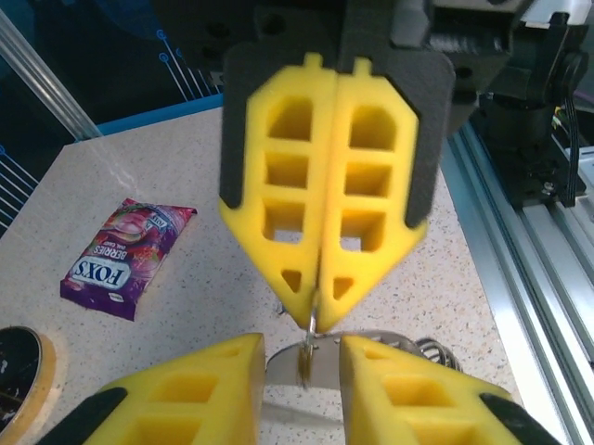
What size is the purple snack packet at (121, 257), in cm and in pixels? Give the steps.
True size ≈ 14.9 cm
Endpoints: (92, 308), (152, 205)
Size in the image = √((152 - 92)² + (308 - 205)²) = 119 px
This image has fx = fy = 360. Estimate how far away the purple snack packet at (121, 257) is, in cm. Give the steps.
Distance from the camera = focal length × true size / size in the image = 360 × 14.9 / 119 = 45.1 cm
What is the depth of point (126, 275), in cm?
43.2
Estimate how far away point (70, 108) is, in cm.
75.1
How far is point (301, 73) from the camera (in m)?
0.081
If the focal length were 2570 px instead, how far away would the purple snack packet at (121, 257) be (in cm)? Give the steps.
Distance from the camera = focal length × true size / size in the image = 2570 × 14.9 / 119 = 321.8 cm
